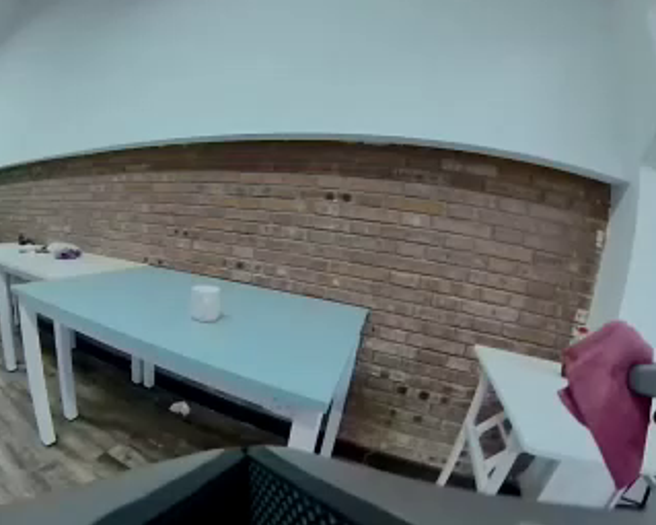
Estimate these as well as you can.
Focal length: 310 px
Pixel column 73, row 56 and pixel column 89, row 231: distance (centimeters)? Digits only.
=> 119.6
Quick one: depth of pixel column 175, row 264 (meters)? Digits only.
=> 1.456
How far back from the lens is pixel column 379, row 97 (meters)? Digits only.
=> 1.103
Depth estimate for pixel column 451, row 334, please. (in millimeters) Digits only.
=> 1231
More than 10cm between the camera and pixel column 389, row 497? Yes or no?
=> no
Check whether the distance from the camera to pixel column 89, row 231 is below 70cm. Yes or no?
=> no
